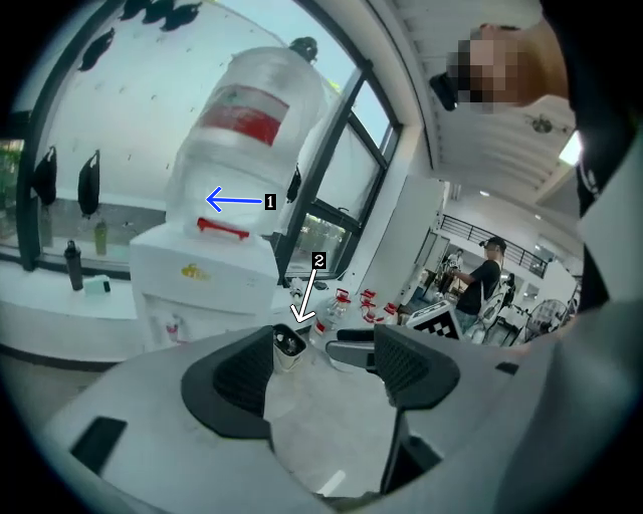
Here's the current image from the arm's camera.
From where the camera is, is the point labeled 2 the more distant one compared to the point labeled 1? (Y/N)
Y
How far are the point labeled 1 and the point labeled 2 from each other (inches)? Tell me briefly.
roughly 43.4 inches
